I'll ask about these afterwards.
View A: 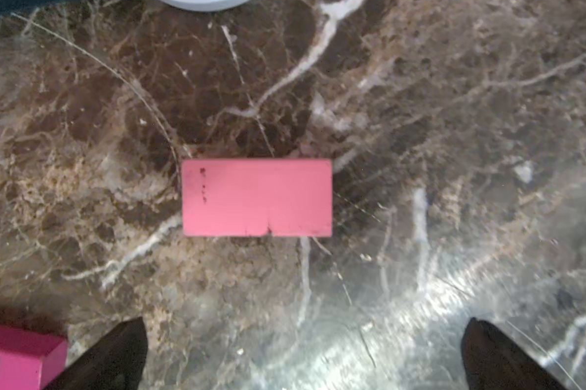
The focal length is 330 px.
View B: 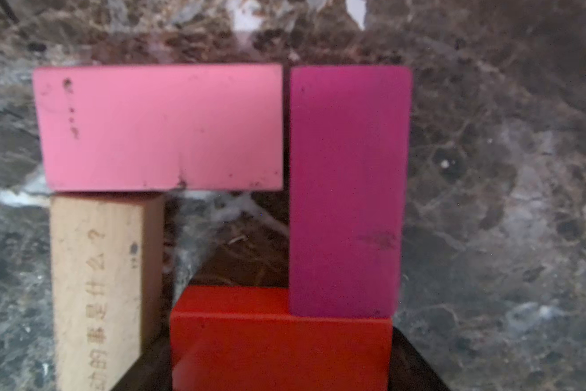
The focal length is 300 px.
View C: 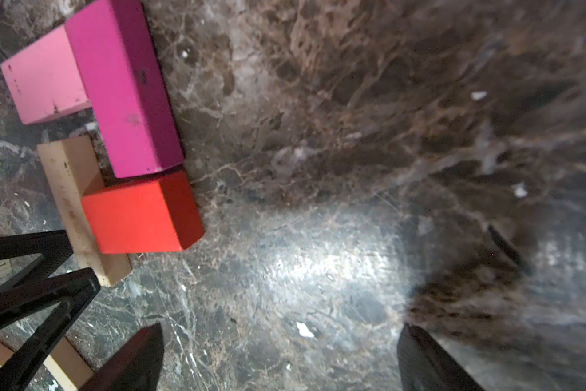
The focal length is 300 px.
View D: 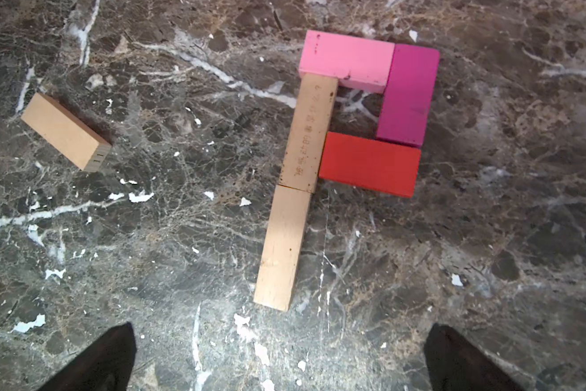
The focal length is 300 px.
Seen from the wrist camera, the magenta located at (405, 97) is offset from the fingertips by 82 millimeters to the right.
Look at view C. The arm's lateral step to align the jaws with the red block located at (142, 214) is 58 millimeters to the left.
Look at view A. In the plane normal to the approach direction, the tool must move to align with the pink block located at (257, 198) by 19 millimeters to the left and 11 millimeters up.
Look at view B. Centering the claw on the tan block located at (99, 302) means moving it 49 millimeters to the left and 21 millimeters up.
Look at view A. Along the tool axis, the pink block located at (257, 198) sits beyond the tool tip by 48 millimeters.
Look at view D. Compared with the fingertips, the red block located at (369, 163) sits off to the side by 58 millimeters to the right.
